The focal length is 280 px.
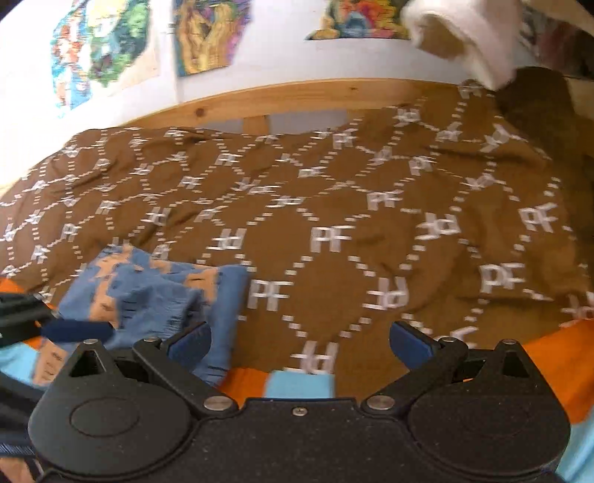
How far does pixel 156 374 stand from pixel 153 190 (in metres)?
0.415

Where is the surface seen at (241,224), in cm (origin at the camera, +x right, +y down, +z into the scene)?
(-6.1, -3.3, 28.2)

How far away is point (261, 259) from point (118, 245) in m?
0.233

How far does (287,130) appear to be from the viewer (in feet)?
1.542

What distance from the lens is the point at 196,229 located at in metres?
0.307

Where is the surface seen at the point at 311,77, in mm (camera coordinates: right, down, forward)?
(21, -347, 457)

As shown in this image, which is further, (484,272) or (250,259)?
(250,259)

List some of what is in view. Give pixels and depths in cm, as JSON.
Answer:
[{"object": "blanket", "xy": [334, 207], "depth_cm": 27.1}, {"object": "wooden bed rail", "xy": [297, 97], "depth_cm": 42.8}, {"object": "pants", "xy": [156, 293], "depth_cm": 21.9}]

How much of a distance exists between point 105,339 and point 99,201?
0.286m

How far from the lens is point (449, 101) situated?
272 millimetres

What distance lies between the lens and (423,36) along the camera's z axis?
20.8 centimetres

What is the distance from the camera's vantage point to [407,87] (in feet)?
1.228

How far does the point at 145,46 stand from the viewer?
17.29 inches

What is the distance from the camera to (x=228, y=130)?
48.3 cm

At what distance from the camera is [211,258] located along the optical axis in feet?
0.862

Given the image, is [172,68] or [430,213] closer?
[430,213]

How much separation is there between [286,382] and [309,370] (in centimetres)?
1.9

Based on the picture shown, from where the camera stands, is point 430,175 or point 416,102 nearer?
point 430,175
